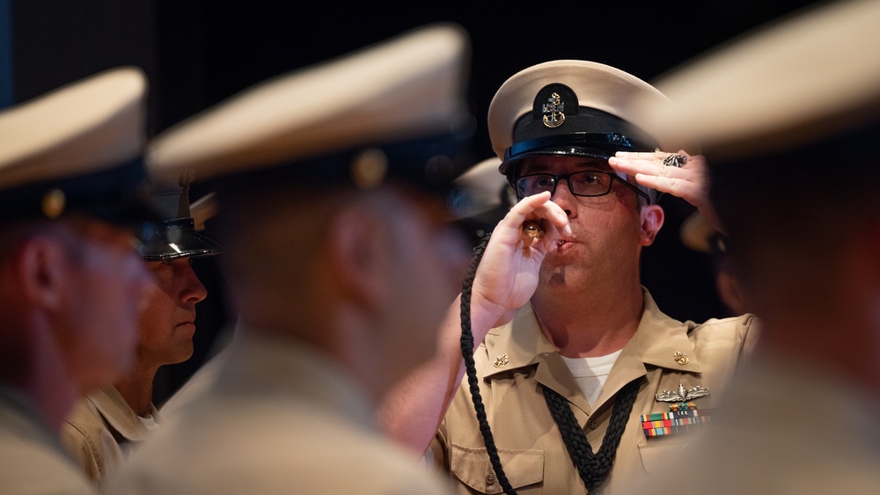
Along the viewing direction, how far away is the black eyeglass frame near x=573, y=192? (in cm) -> 138.6 cm
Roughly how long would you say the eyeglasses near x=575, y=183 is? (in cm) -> 13.5 cm
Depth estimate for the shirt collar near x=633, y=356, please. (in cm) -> 137.2 cm
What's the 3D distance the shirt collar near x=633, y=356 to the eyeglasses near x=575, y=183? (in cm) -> 17.9 cm
